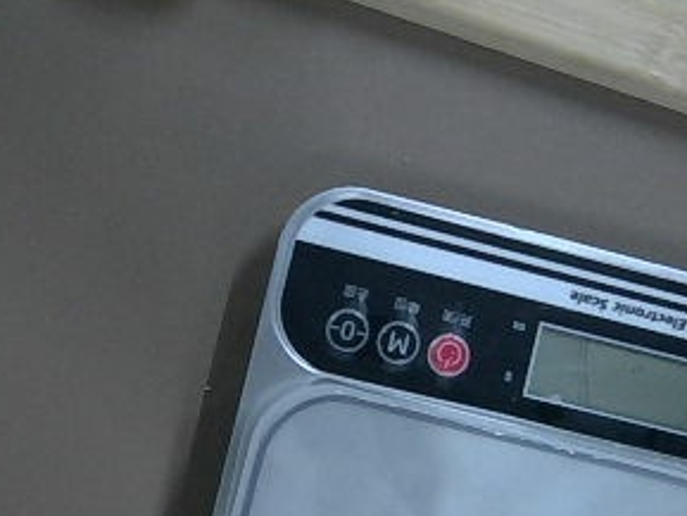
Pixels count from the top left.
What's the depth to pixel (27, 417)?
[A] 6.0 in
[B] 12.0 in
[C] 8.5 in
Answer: [B] 12.0 in
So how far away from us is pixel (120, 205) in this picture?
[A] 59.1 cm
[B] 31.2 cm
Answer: [B] 31.2 cm
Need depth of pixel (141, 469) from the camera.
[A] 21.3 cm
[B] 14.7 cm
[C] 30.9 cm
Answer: [C] 30.9 cm
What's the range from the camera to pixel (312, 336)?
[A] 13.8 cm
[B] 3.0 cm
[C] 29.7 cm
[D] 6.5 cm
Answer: [C] 29.7 cm
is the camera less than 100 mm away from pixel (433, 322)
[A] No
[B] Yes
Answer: [A] No
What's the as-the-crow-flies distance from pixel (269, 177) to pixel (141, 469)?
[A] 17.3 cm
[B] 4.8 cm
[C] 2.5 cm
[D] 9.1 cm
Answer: [D] 9.1 cm
